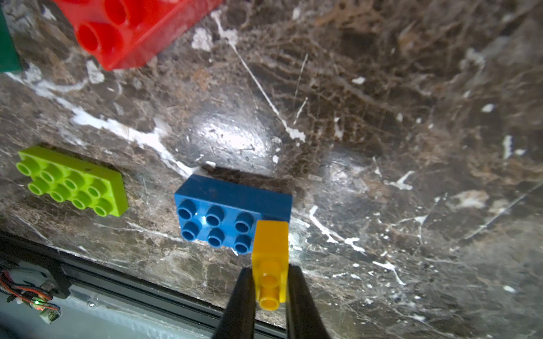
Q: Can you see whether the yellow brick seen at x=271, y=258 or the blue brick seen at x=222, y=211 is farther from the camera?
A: the blue brick
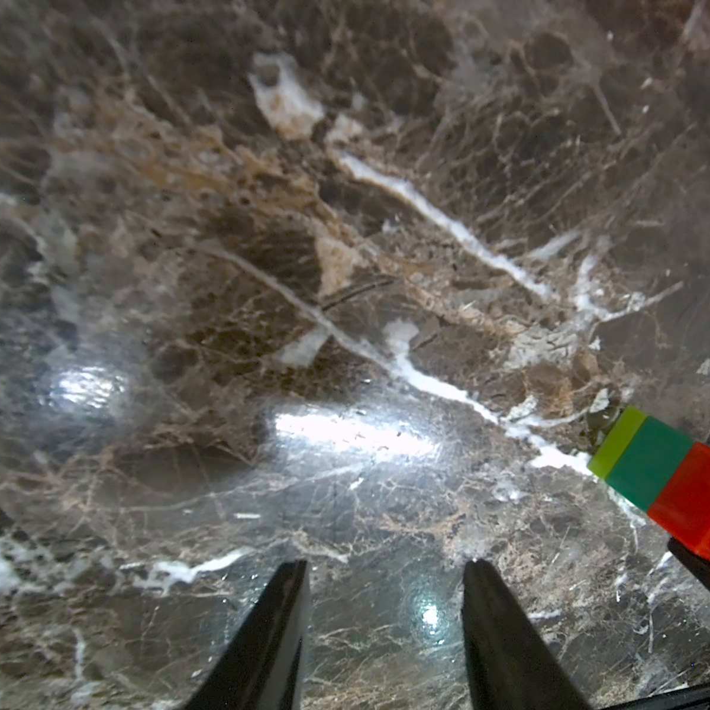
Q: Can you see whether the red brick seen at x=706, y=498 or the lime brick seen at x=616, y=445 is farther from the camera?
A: the lime brick
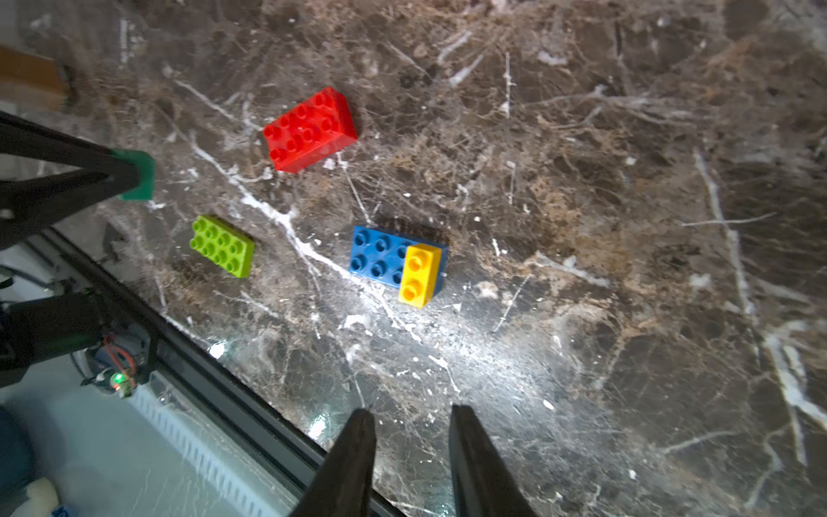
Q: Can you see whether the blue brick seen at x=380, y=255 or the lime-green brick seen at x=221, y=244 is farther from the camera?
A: the lime-green brick
